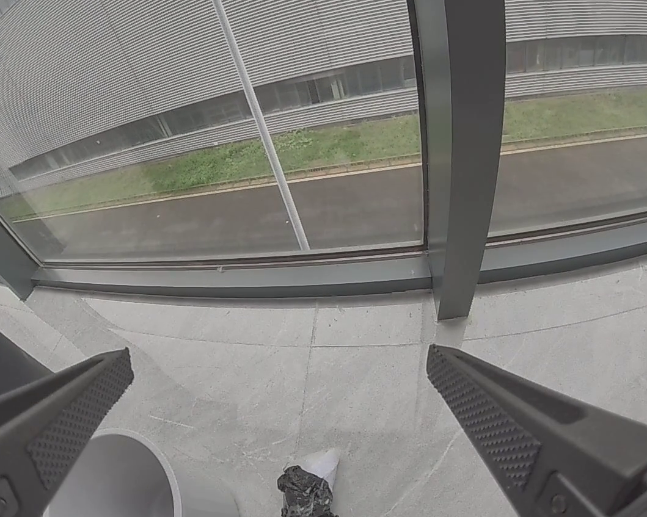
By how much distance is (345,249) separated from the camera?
742 mm

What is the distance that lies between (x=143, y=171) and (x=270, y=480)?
0.67m

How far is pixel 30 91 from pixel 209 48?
470 millimetres

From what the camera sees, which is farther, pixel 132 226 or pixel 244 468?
pixel 132 226

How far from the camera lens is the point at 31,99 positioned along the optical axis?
0.46 meters

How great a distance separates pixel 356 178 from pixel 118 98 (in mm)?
497

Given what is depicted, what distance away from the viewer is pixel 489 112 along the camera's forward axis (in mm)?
327

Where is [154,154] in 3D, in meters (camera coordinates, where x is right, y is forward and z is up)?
(-0.352, 0.572, 0.210)

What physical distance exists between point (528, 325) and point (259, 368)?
55.0 centimetres

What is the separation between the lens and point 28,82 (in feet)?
1.40

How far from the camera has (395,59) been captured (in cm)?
42.0

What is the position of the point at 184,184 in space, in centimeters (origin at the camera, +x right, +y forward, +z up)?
(-30.3, 63.0, 15.6)

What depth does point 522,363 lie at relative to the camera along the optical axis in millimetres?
560

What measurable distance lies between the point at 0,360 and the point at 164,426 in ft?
1.17

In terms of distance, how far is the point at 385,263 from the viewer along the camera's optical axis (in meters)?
0.71

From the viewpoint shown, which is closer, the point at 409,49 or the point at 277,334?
the point at 409,49

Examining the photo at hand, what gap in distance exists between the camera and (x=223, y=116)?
1.666ft

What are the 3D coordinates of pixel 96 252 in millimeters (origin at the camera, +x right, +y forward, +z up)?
(-718, 854, -8)

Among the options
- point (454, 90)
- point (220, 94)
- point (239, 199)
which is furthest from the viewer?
point (239, 199)

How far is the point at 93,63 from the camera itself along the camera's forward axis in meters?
0.41

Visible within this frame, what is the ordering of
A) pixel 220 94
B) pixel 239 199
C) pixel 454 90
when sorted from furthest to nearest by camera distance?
pixel 239 199, pixel 220 94, pixel 454 90

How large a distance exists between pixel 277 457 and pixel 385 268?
0.43m

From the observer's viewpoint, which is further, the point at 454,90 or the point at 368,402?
the point at 368,402
